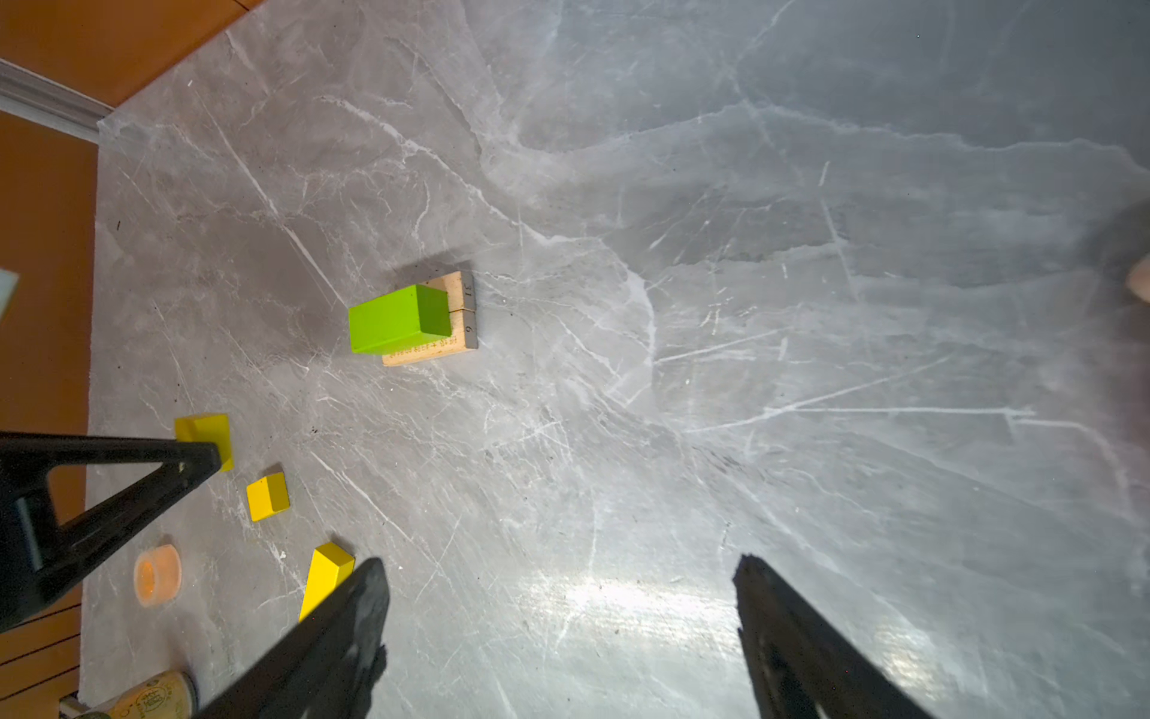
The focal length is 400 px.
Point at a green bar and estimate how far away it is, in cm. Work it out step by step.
Position in the image: (405, 318)
Endpoints: (350, 335), (447, 306)
Span in the image = √((447 - 350)² + (335 - 306)²) = 101 px
Physical span ≈ 6.6 cm
Distance = focal length × physical span / span in the image = 400 × 6.6 / 101 = 26.1 cm
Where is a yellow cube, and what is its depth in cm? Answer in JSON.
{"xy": [197, 428], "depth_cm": 22.5}
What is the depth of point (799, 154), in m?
0.21
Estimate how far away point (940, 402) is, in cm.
17.8
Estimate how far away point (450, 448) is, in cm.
28.4
